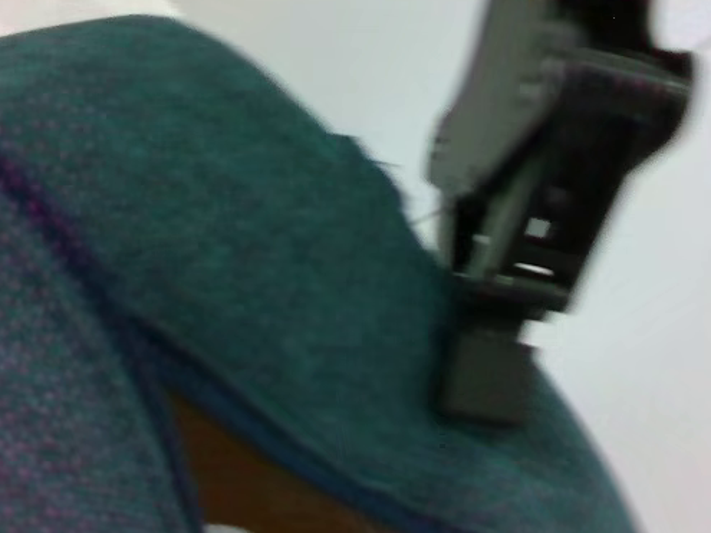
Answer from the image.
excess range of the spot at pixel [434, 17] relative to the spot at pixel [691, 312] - 0.239 m.
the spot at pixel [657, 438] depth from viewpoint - 0.406 m.
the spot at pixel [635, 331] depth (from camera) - 0.436 m.
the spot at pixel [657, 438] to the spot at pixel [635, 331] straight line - 0.056 m.
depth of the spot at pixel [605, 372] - 0.436 m.
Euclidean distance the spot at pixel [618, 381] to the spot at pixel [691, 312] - 0.048 m.
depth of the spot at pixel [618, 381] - 0.430 m.
